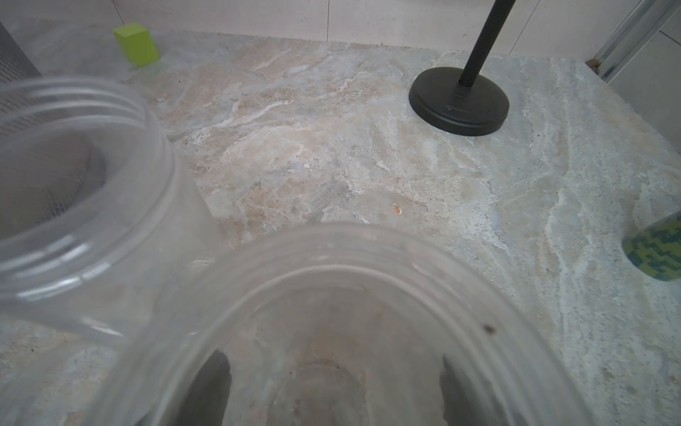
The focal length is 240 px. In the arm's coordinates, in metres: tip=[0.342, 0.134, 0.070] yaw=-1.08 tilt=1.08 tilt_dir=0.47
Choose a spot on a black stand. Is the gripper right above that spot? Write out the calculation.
Black stand: pixel (464, 108)
Where the gripper would land: (327, 377)
Offset right in the image ≈ 0.149 m
Offset up in the image ≈ 0.240 m
Image right, in the arm's axes = (cos(yaw), sin(yaw)) = (cos(-1.08), sin(-1.08)) = (0.471, -0.882)
Image up, in the arm's axes = (-sin(yaw), cos(yaw)) = (0.882, 0.471)
Move = offset right * image right + offset up * image up = 0.149 * (0.471, -0.882) + 0.240 * (0.882, 0.471) = (0.282, -0.018) m
Target = tip + move = (0.342, 0.134) + (0.282, -0.018) = (0.624, 0.116) m
Length of the move = sqrt(0.282^2 + (-0.018)^2) = 0.283 m
Lined up (within 0.02 m)? 0.283 >= 0.02, so no
